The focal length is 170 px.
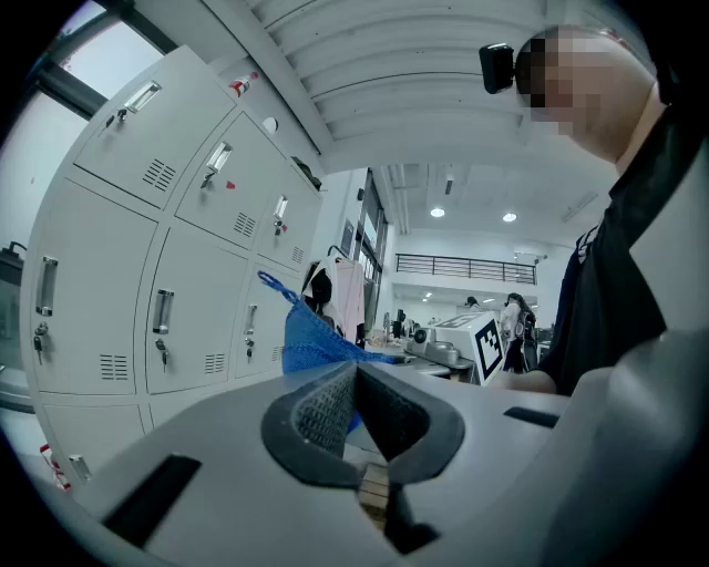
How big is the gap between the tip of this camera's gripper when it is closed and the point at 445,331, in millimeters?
109

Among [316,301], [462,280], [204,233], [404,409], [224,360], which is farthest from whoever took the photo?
[462,280]

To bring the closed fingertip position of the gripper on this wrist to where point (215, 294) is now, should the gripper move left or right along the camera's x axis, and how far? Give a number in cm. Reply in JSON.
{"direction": "left", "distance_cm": 41.8}

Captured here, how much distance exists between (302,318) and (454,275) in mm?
6077

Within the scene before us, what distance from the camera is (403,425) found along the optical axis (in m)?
0.06

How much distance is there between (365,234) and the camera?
12.431 ft

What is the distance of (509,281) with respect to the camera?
4538mm

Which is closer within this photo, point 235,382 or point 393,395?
point 393,395

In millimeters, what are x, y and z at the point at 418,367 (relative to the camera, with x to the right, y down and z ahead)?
(59, 79, 141)

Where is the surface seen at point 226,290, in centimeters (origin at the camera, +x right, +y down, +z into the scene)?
(-39.7, 2.6, 44.2)

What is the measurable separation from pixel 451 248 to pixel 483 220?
4.786ft

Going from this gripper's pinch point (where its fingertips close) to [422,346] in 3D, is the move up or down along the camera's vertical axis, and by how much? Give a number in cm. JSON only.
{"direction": "down", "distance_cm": 2.2}

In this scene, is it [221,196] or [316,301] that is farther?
[316,301]

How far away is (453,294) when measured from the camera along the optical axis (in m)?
5.29

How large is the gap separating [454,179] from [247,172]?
508.5cm

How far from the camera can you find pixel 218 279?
41.5 cm

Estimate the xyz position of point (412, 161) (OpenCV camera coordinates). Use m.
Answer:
(0.520, -1.100, 1.279)

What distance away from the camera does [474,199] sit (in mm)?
4041

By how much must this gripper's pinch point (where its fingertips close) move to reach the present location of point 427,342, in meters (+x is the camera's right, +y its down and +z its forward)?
(0.076, 0.017, 0.070)

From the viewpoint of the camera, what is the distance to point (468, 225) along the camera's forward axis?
5039 millimetres

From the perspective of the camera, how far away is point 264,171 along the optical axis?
0.50 metres

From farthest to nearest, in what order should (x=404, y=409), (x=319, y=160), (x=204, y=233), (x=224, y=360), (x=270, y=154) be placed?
(x=319, y=160)
(x=270, y=154)
(x=224, y=360)
(x=204, y=233)
(x=404, y=409)

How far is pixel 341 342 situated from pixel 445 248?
624.2cm

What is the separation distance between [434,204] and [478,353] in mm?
5823

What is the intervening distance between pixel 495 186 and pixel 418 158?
13.298ft

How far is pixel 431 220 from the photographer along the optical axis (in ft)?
17.71

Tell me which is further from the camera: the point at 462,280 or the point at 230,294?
the point at 462,280
